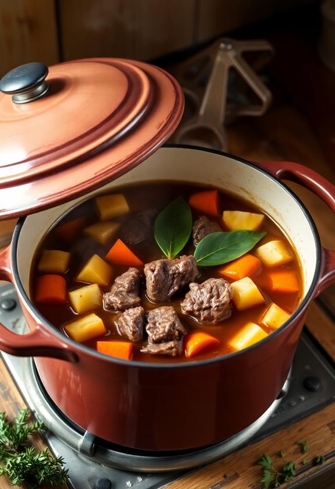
How far is the potato cube at (85,328) from me, looking through this camera?
712 millimeters

What's the 3D distance the beef chunk at (169,276) to the potato cube at (85,328)?
76 millimeters

Along the viewing direction, how far away is the beef chunk at (169,276)?
733 millimeters

